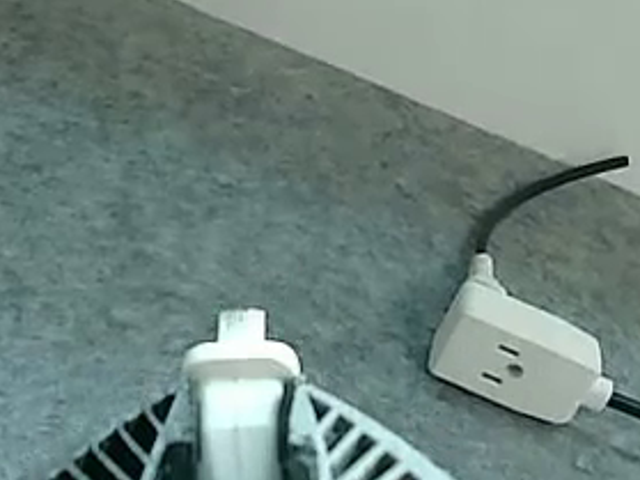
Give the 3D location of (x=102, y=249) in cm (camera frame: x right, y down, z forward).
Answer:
(-7.2, 0.3, 33.7)

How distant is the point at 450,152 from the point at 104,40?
0.162m

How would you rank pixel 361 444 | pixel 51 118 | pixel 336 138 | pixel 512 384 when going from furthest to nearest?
pixel 336 138
pixel 51 118
pixel 512 384
pixel 361 444

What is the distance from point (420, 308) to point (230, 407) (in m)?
0.247

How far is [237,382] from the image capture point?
0.443 ft

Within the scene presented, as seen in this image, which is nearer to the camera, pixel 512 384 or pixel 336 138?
pixel 512 384

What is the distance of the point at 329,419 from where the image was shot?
0.118 metres

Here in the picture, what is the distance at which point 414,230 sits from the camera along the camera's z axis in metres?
0.413

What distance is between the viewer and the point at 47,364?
0.949ft

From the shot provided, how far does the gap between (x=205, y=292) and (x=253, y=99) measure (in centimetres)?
13.7

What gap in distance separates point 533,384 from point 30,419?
0.501 ft

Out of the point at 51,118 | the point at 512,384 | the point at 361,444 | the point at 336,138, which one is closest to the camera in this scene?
the point at 361,444

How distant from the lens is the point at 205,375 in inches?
5.34

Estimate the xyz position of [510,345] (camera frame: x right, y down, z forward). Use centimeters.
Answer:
(5.8, 3.2, 31.9)

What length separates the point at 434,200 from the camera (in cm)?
43.8

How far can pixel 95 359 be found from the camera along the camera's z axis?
0.977ft

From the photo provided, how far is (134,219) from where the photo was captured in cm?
35.5

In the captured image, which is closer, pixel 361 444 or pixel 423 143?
pixel 361 444

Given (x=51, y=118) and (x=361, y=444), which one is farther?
(x=51, y=118)

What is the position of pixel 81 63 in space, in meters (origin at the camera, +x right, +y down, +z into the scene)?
(-0.099, -0.073, 0.425)

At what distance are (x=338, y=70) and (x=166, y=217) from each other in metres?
0.169

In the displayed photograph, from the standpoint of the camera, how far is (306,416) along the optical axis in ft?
0.399

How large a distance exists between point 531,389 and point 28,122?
0.202m
